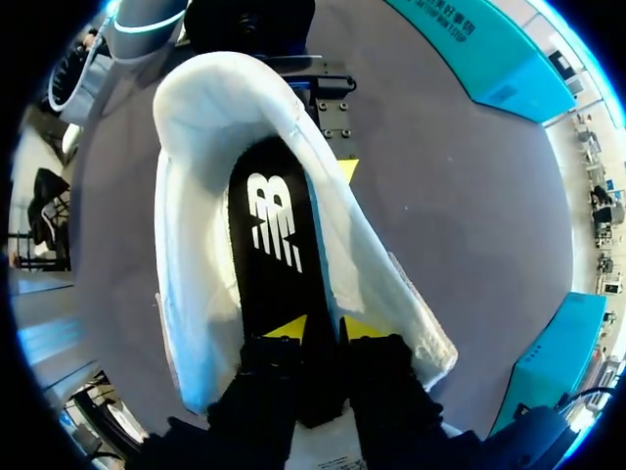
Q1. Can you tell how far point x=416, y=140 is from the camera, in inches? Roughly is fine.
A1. 7 in

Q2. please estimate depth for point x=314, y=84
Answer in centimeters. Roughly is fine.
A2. 10 cm

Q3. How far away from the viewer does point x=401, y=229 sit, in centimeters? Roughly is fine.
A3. 16 cm

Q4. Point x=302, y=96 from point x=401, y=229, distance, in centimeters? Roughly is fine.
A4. 15 cm

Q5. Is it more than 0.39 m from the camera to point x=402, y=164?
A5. no

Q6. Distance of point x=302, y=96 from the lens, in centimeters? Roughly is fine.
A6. 15 cm

